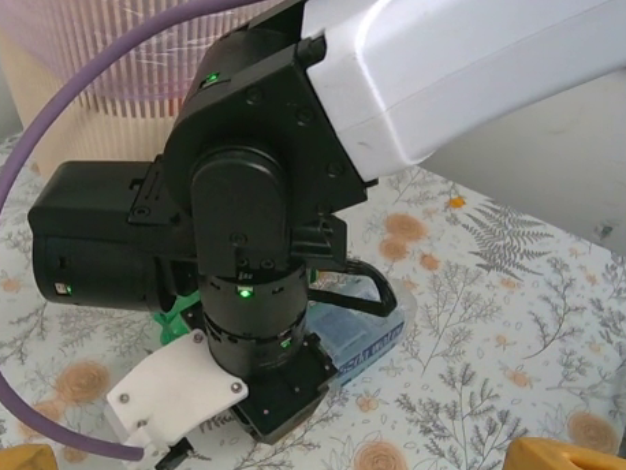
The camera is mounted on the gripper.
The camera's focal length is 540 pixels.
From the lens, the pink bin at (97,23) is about 28.4 cm away.
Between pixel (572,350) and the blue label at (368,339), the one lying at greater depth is pixel (572,350).
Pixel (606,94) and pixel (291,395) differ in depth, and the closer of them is pixel (291,395).
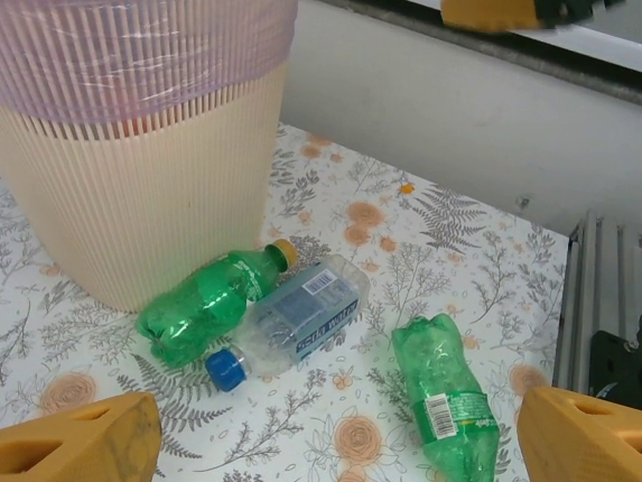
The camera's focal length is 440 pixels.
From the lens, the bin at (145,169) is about 30.2 cm away.
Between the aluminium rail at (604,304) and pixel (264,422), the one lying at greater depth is the aluminium rail at (604,304).
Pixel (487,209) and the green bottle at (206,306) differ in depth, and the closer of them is the green bottle at (206,306).
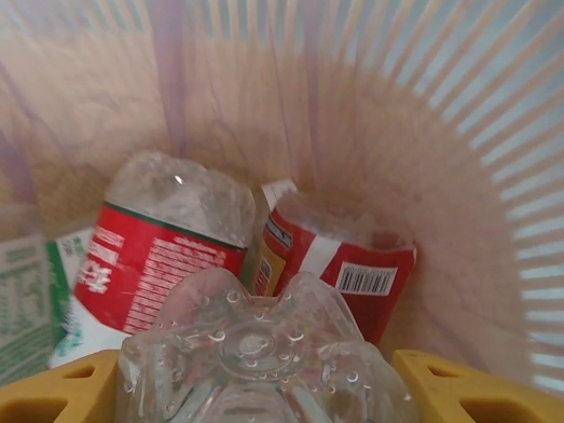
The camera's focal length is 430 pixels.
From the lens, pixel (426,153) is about 14.1 cm away.
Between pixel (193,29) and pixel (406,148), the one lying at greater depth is pixel (406,148).
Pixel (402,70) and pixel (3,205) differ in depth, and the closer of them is pixel (402,70).
